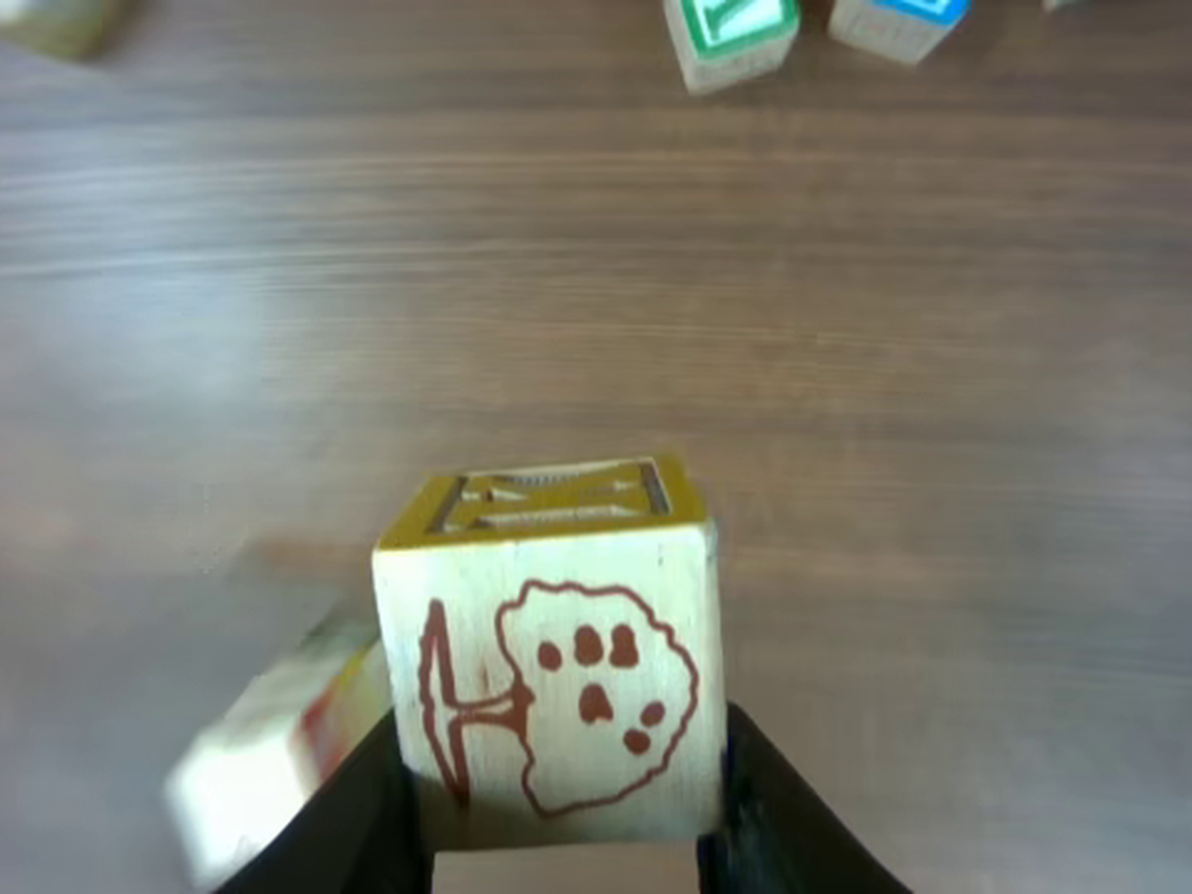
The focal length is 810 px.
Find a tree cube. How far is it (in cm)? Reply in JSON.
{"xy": [542, 562], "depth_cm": 7.3}
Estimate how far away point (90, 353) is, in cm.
28.8
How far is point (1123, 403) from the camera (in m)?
0.258
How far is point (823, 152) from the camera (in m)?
0.257
